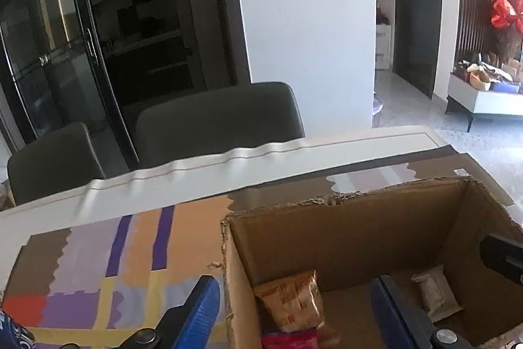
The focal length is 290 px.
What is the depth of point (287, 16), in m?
1.01
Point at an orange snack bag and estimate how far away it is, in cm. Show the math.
Location: (292, 300)
Edge pixels: (267, 310), (321, 298)
Apparent size = √((321 - 267)² + (310 - 298)²) = 55 px
Real size ≈ 5.4 cm
Distance from the camera = focal length × real size / apparent size = 290 × 5.4 / 55 = 28.5 cm
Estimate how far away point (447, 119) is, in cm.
214.3
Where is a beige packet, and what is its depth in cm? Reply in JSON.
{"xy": [436, 293], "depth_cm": 27.1}
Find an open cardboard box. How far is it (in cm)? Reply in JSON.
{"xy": [462, 212], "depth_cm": 25.6}
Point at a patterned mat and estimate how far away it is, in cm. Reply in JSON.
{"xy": [112, 263], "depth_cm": 37.8}
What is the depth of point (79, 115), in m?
1.20
